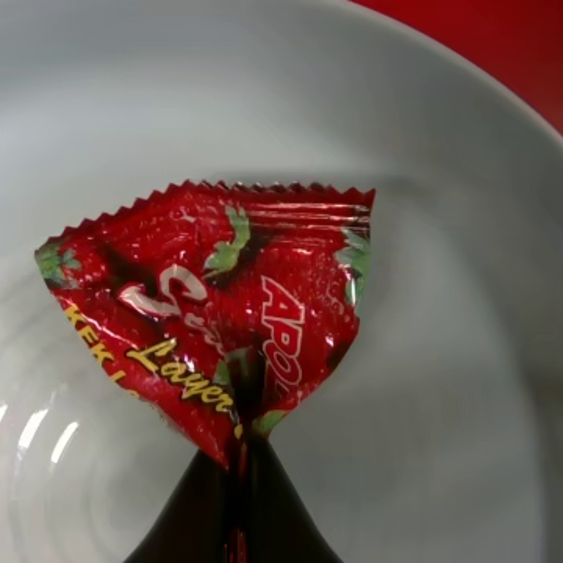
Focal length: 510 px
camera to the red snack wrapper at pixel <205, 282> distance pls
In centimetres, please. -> around 9.1 centimetres
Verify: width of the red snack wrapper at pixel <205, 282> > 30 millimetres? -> yes
